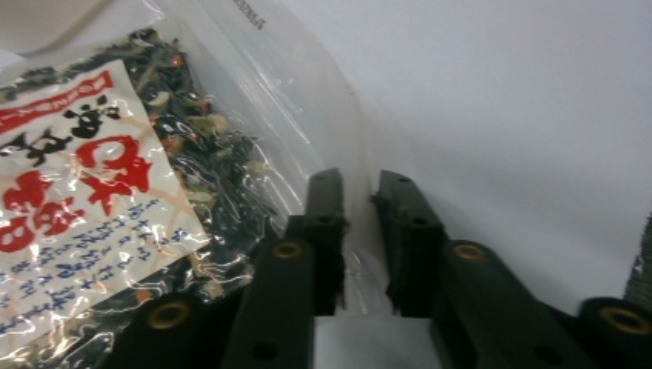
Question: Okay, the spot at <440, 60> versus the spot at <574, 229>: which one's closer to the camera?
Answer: spot at <574, 229>

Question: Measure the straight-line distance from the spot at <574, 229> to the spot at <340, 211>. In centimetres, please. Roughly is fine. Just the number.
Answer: 8

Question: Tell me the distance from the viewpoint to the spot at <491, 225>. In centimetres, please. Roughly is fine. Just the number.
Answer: 11

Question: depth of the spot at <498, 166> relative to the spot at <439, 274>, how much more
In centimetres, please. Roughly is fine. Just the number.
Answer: 5

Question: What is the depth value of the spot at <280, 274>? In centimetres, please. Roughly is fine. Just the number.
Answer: 6

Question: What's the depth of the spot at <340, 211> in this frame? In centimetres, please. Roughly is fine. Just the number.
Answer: 8

